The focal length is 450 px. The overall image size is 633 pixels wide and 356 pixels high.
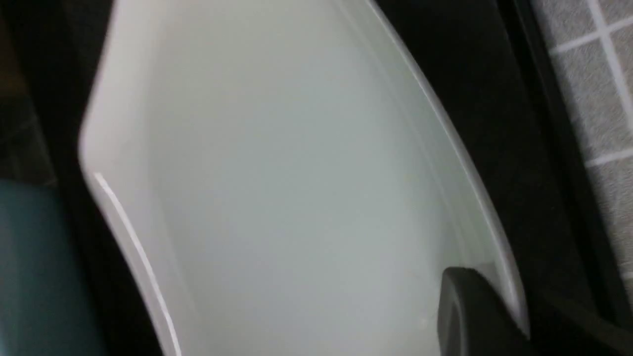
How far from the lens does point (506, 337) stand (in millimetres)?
86

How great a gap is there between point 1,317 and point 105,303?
0.179ft

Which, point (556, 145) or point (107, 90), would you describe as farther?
point (107, 90)

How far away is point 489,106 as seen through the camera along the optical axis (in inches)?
6.84

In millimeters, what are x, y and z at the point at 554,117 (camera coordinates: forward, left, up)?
(162, -85, 24)

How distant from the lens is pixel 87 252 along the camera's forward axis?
0.28 meters

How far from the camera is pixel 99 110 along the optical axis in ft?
0.78

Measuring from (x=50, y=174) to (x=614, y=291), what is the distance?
0.31 m

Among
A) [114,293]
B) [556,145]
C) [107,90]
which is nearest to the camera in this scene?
[556,145]

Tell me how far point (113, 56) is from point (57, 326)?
0.18 meters

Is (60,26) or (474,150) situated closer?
(474,150)

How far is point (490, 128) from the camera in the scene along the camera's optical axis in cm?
17.5

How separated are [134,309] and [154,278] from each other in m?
0.05

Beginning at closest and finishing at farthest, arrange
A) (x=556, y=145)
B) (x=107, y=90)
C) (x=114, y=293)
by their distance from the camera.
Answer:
(x=556, y=145) → (x=107, y=90) → (x=114, y=293)

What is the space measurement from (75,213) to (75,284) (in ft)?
0.16

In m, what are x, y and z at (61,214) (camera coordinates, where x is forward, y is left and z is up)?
(0.294, 0.168, -0.020)

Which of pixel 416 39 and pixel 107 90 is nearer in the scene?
pixel 416 39

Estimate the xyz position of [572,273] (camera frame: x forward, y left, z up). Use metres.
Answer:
(0.171, -0.097, -0.034)

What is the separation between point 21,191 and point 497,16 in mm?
291

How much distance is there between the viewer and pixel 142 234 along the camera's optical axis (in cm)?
24.1

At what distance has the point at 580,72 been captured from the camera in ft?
0.53

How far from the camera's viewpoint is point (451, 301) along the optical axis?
0.10 metres

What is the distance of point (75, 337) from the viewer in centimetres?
28.5
